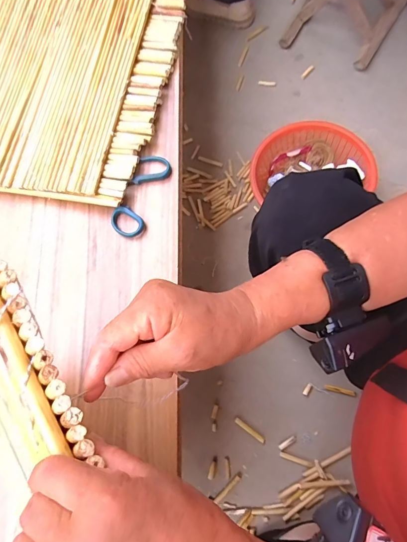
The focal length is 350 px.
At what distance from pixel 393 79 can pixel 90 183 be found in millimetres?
819

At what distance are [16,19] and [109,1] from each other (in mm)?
177

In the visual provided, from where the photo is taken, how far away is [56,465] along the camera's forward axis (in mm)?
185

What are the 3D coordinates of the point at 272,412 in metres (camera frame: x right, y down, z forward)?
(0.153, 0.312, 0.716)

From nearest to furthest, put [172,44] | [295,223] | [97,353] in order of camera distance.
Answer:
[97,353] → [295,223] → [172,44]

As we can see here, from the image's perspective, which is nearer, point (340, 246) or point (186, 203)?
point (340, 246)

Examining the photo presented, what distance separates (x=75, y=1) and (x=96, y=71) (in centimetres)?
17.3

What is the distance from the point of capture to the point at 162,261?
562mm

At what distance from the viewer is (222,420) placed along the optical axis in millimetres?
729

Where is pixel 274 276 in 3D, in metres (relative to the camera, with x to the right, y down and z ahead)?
(0.059, 0.008, 0.275)

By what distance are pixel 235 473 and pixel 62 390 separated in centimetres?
60.9

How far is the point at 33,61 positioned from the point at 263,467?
89.5 centimetres

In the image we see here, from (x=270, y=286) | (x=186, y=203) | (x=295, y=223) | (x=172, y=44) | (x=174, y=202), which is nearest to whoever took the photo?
(x=270, y=286)

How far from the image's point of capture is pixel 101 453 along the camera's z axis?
0.213 meters

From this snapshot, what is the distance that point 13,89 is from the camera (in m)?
0.690

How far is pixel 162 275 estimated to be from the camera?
553 millimetres

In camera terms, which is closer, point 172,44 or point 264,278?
point 264,278

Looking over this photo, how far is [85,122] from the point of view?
63.6 cm

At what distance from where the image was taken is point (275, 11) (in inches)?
39.63

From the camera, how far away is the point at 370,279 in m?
0.276

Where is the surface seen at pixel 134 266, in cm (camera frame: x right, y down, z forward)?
(-10.2, 0.1, 56.7)

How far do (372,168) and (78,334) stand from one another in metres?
0.665
